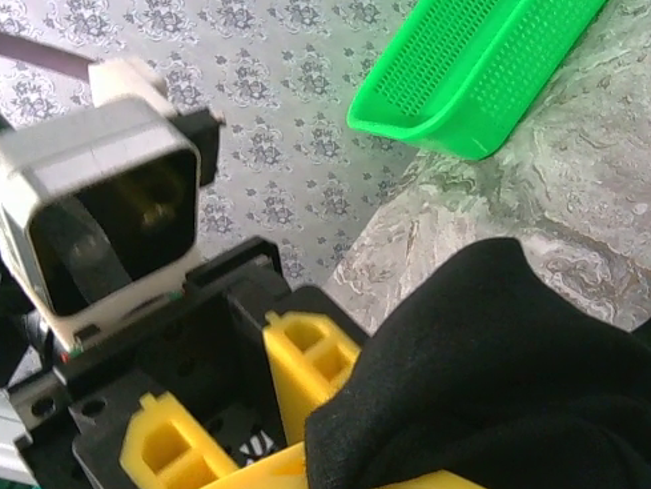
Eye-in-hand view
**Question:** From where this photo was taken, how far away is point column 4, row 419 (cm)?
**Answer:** 39.9cm

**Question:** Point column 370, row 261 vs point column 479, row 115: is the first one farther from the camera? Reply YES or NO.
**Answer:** YES

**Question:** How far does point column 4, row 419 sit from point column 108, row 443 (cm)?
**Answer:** 35.2cm

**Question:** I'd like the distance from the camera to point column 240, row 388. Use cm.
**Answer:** 18.1cm

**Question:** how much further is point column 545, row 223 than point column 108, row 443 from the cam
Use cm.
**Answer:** 33.2cm

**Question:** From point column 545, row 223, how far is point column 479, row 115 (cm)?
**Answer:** 13.6cm

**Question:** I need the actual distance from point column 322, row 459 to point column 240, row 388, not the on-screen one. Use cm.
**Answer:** 11.4cm

